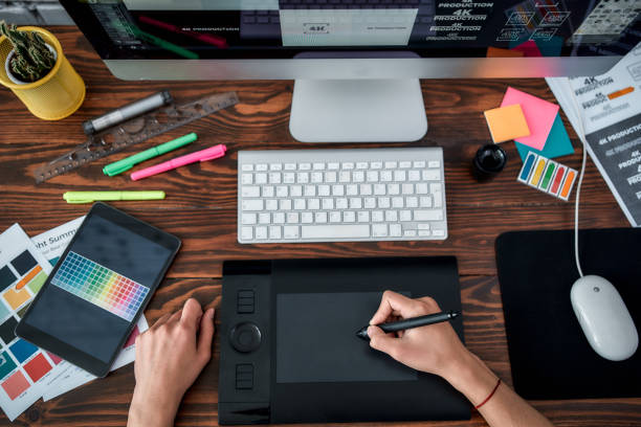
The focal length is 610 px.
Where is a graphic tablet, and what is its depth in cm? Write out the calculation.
Pixel: (324, 343)
Edges: (221, 343), (462, 337)
Size in the image = √((462 − 221)² + (343 − 337)²) = 241 px
Real size ≈ 31.8 cm
Distance from the camera = focal length × real size ÷ size in the image = 610 × 31.8 ÷ 241 = 80.5 cm
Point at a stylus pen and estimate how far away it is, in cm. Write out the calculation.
Pixel: (411, 323)
Edges: (356, 334), (460, 313)
Size in the image = √((460 − 356)² + (334 − 313)²) = 106 px
Real size ≈ 12.6 cm
Distance from the camera = focal length × real size ÷ size in the image = 610 × 12.6 ÷ 106 = 72.5 cm
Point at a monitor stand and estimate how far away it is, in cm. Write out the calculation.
Pixel: (357, 111)
Edges: (291, 111), (424, 111)
Size in the image = 424 − 291 = 133 px
Real size ≈ 19.0 cm
Distance from the camera = focal length × real size ÷ size in the image = 610 × 19.0 ÷ 133 = 87.1 cm
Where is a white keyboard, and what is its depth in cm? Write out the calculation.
Pixel: (340, 196)
Edges: (238, 196), (443, 194)
Size in the image = √((443 − 238)² + (196 − 194)²) = 205 px
Real size ≈ 28.2 cm
Distance from the camera = focal length × real size ÷ size in the image = 610 × 28.2 ÷ 205 = 83.9 cm
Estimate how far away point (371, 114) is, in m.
0.870
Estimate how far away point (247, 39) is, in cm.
75.3
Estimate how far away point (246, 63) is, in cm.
78.5
